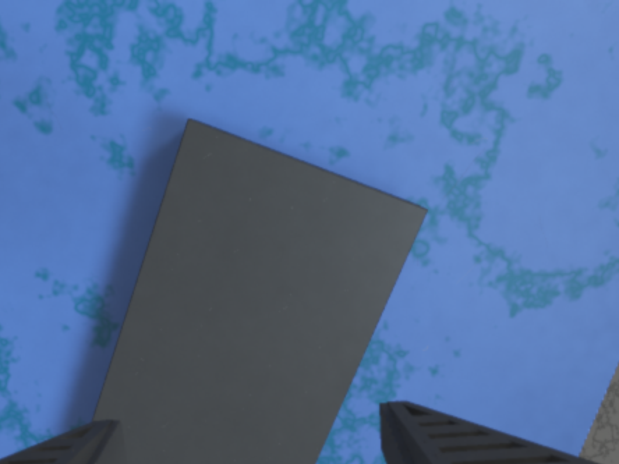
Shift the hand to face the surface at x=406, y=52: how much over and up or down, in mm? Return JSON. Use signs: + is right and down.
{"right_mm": 68, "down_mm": -111}

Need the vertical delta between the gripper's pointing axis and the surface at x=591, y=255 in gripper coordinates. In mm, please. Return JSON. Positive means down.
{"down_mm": -12}

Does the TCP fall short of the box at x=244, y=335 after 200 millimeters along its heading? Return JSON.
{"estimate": false}

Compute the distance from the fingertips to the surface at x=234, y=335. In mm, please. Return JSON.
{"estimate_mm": 132}

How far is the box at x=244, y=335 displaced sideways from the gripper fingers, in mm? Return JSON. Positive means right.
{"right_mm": -9}

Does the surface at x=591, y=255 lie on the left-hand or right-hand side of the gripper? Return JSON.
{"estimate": "right"}

